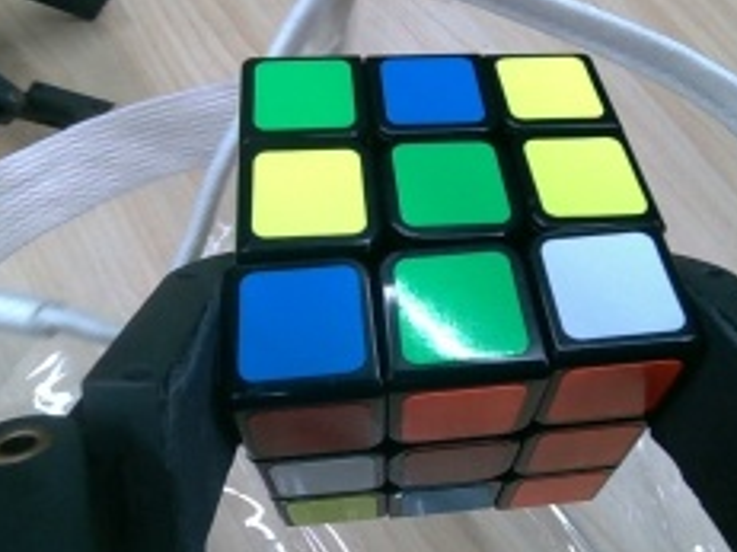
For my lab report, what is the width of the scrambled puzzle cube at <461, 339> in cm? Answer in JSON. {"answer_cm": 6}
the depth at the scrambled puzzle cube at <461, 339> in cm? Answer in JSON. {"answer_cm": 8}
